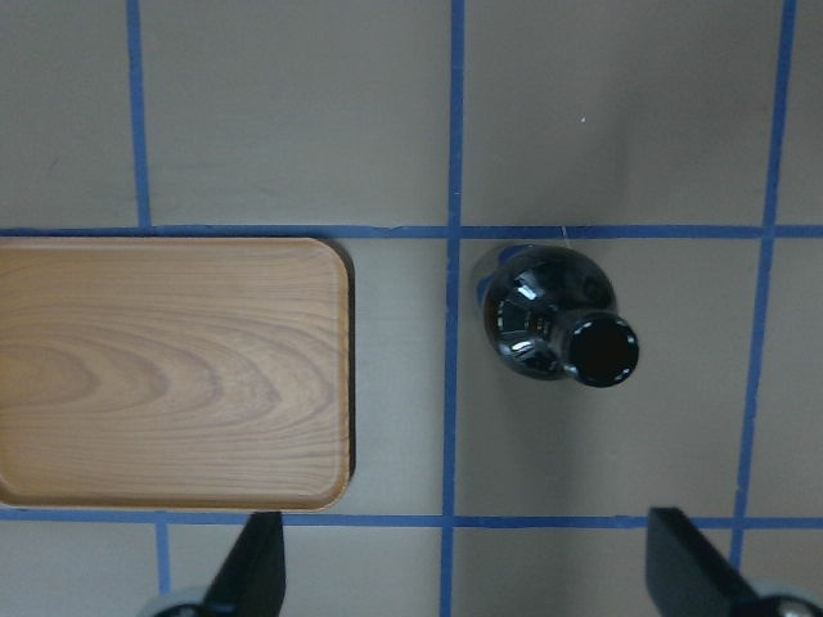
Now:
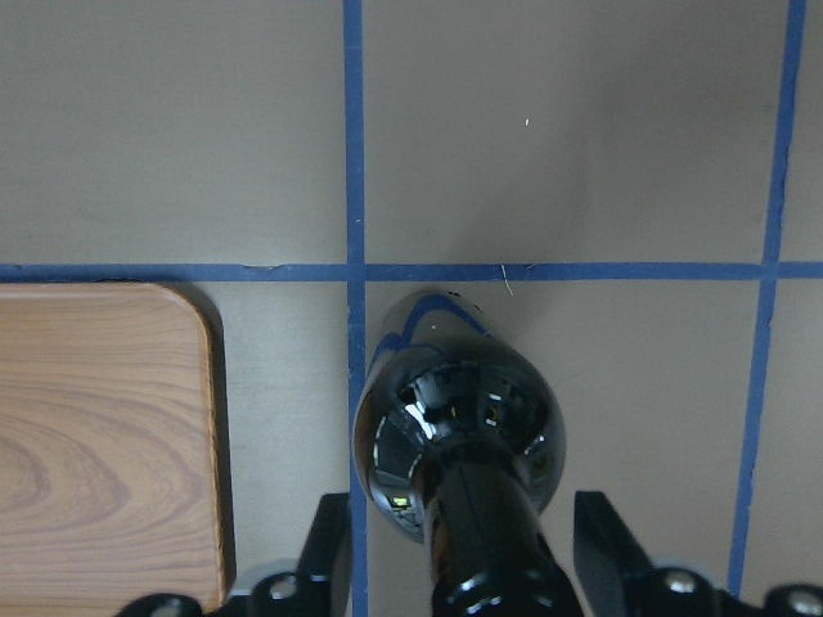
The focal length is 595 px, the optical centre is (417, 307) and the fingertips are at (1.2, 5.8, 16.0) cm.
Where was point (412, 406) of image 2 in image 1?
[521, 288]
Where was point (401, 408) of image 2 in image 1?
[514, 290]
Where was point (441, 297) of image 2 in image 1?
[521, 246]
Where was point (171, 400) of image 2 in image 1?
[316, 326]
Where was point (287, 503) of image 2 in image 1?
[398, 406]
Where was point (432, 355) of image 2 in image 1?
[529, 260]
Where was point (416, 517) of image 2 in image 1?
[533, 351]
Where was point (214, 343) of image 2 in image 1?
[351, 282]
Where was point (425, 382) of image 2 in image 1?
[527, 274]
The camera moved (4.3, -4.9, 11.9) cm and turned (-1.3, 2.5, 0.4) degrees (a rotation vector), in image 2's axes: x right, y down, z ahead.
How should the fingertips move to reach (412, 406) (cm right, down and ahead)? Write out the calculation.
Same point in image 1: (521, 288)
Lens distortion: small
Without the rotation = (521, 288) rotated by (1.3, -2.5, -0.4) degrees = (494, 274)
Disparity in y = 274 - 406 = -132 px
Pixels from centre = 274 - 307 = -33 px
Depth = (focal length × move down - pixels from centre × move ahead) / disparity = (595 × (-4.9) - (-33) × 11.9) / (-132) = (-2915.5 - (-392.7)) / (-132) = -2522.8 / (-132) = 19.1 cm
Right of the camera = (x - centre x) × depth / focal length = (412 - 417) × 19.1 / 595 = -0.2 cm
Down from the camera = (y - centre y) × depth / focal length = (406 - 307) × 19.1 / 595 = 3.2 cm
From the fingertips = (right, down, depth) - fingertips = (-0.2, 3.2, 19.1) - (1.2, 5.8, 16.0) = (-1.4, -2.6, 3.1) cm
Would the fingertips close on that exact spot? no
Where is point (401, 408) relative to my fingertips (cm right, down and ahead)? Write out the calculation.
Same point in image 1: (514, 290)
Lens distortion: small
Without the rotation = (514, 290) rotated by (1.3, -2.5, -0.4) degrees = (487, 276)
Disparity in y = 276 - 408 = -132 px
Pixels from centre = 276 - 307 = -31 px
Depth = (focal length × move down - pixels from centre × move ahead) / disparity = (595 × (-4.9) - (-31) × 11.9) / (-132) = (-2915.5 - (-368.9)) / (-132) = -2546.6 / (-132) = 19.3 cm
Right of the camera = (x - centre x) × depth / focal length = (401 - 417) × 19.3 / 595 = -0.5 cm
Down from the camera = (y - centre y) × depth / focal length = (408 - 307) × 19.3 / 595 = 3.3 cm
From the fingertips = (right, down, depth) - fingertips = (-0.5, 3.3, 19.3) - (1.2, 5.8, 16.0) = (-1.7, -2.5, 3.3) cm
Would the fingertips close on that exact spot? no
